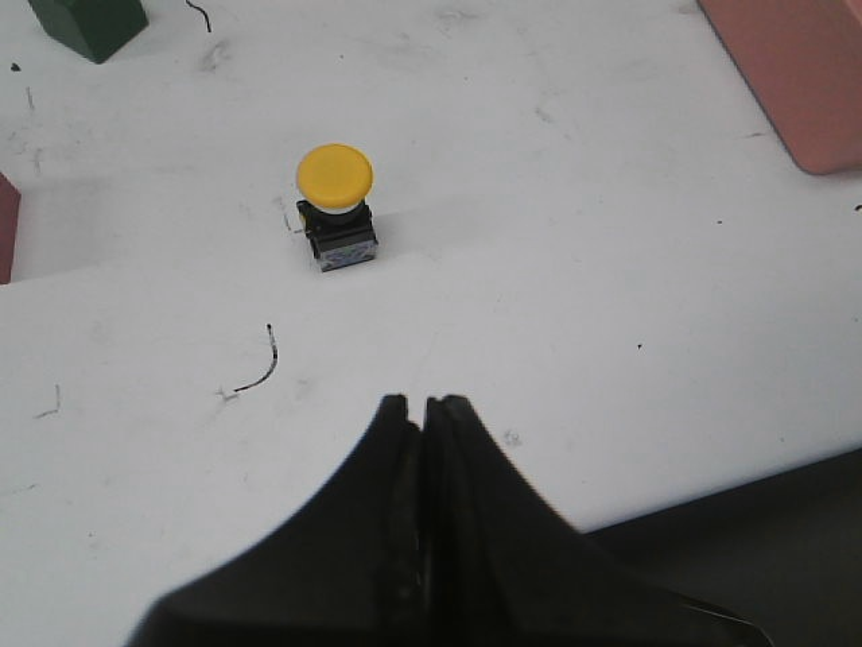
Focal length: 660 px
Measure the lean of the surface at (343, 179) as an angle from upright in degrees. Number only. 87
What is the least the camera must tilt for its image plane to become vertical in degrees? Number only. 67
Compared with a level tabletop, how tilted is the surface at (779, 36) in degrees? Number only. 86
